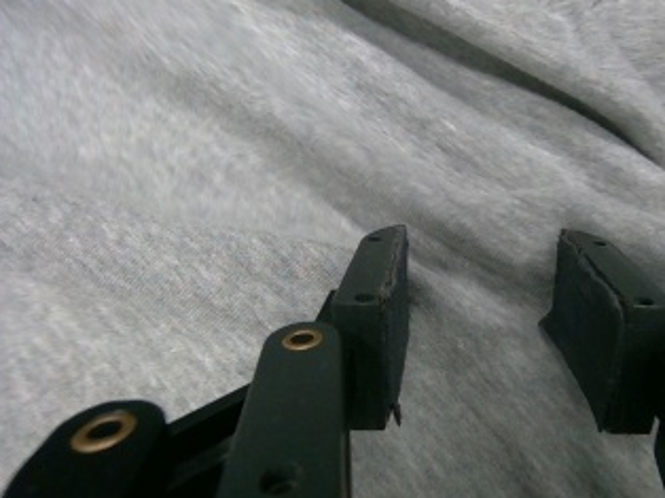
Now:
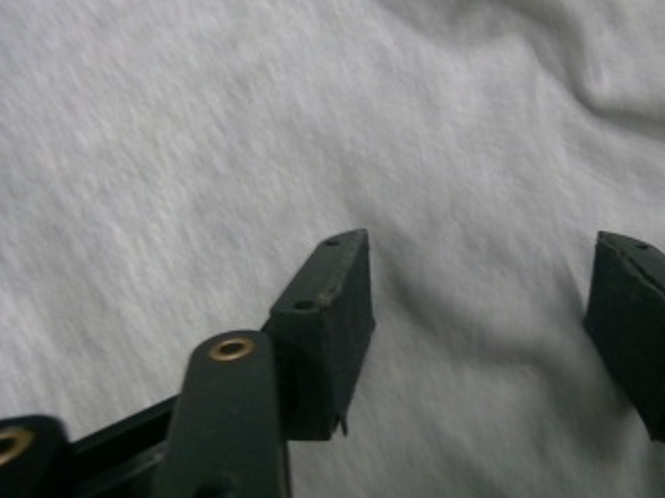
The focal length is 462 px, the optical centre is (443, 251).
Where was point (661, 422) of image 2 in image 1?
on the gripper
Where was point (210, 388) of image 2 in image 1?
on the gripper
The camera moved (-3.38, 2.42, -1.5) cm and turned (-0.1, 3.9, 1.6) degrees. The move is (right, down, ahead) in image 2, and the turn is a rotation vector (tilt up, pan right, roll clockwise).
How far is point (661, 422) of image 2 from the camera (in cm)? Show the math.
Same point in image 1: it moves with the camera, so can't triangulate
Estimated depth ≈ 7.5 cm
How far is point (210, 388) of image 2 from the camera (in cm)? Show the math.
Same point in image 1: it moves with the camera, so can't triangulate
Estimated depth ≈ 5.9 cm
